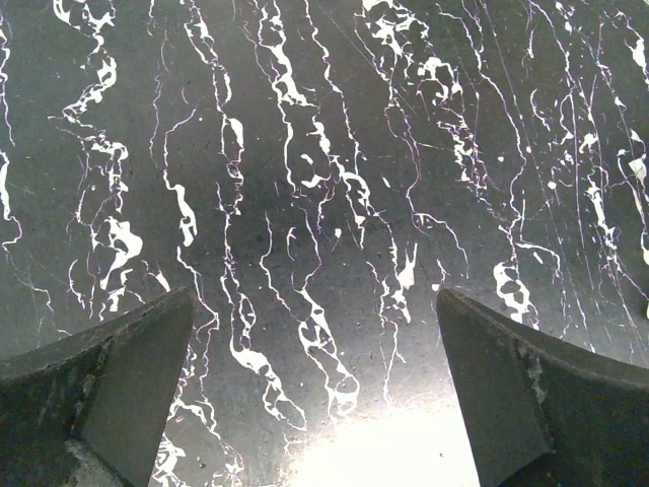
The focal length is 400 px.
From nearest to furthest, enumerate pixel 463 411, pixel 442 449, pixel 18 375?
pixel 18 375, pixel 463 411, pixel 442 449

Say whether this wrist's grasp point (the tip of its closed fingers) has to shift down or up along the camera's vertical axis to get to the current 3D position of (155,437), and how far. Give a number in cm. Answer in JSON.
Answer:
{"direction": "down", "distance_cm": 3.8}

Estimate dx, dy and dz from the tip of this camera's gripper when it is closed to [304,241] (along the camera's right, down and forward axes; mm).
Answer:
(-9, -23, 177)

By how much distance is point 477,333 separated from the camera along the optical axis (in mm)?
112

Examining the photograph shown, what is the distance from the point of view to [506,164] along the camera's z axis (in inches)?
13.38

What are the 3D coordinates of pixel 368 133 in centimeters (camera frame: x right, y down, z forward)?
(4.5, -9.8, 34.1)

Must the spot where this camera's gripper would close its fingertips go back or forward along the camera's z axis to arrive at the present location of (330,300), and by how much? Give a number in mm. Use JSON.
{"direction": "forward", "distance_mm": 171}

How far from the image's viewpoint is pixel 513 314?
322 mm

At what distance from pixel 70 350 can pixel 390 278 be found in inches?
10.40

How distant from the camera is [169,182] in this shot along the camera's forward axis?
1.085ft

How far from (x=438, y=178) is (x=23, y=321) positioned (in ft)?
1.169

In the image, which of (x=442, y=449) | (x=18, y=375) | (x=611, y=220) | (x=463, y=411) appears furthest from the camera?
(x=611, y=220)

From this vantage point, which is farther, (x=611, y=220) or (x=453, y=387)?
(x=611, y=220)

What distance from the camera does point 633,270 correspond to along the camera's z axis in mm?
330

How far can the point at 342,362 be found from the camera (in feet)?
1.028

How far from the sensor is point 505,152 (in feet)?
1.121

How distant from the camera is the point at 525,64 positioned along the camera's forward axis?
35.4 cm

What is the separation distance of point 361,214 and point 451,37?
18.6 cm

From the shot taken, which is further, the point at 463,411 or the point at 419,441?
the point at 419,441

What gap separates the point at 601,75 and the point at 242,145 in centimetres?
32.8

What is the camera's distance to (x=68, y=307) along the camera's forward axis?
0.314m

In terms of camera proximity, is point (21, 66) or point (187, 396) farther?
point (21, 66)

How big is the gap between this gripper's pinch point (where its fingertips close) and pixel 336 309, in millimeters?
173

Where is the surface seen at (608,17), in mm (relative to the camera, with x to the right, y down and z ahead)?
(269, -211, 363)

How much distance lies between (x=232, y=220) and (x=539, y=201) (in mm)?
260

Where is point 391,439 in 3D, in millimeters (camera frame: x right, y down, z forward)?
(58, 149, 306)

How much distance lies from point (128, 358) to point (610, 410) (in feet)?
0.329
